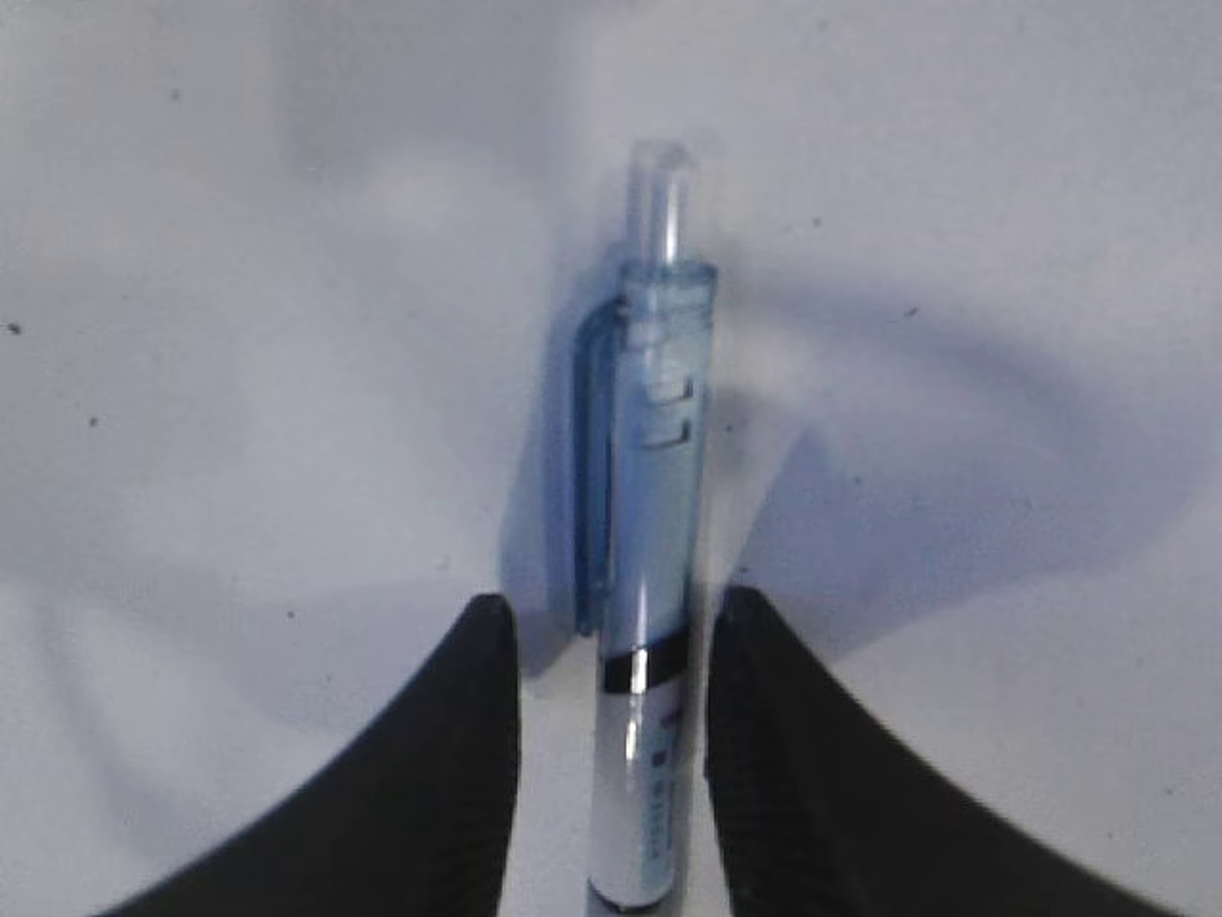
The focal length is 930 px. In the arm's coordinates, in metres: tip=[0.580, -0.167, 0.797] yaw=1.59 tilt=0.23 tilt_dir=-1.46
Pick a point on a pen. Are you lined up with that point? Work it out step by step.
Pen: at (642, 344)
Where the gripper would land: (605, 618)
Error right in the image ≈ 0.004 m
Error up in the image ≈ 0.039 m
Image right, in the arm's axes = (cos(yaw), sin(yaw)) = (cos(1.59), sin(1.59)) = (-0.019, 1.000)
Image up, in the arm's axes = (-sin(yaw), cos(yaw)) = (-1.000, -0.019)
Move = error right × image right + error up × image up = 0.004 × (-0.019, 1.000) + 0.039 × (-1.000, -0.019) = (-0.039, 0.003) m
Goal = tip + move = (0.580, -0.167) + (-0.039, 0.003) = (0.541, -0.164) m
Distance to move = √((-0.039)² + 0.003²) = 0.039 m
Lined up (within 0.02 m)? 0.039 ≥ 0.02, so no
